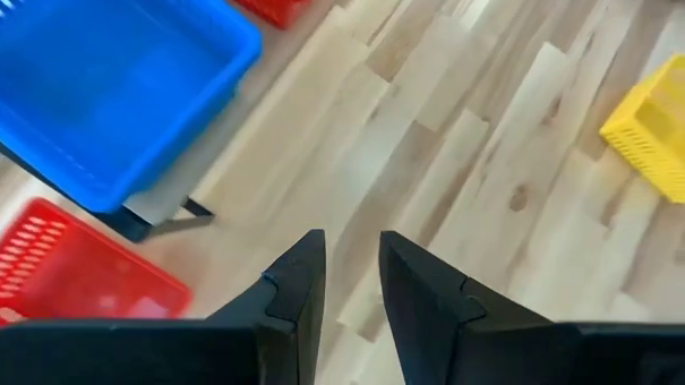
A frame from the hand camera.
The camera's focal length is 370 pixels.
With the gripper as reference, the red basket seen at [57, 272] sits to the left.
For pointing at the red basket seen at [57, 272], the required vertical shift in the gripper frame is down.
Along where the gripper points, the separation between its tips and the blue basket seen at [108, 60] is 13.6 cm.
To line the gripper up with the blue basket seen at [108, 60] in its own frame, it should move 14.2 cm left and 5.1 cm up.
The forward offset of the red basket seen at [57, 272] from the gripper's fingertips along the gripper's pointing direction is 18.8 cm.
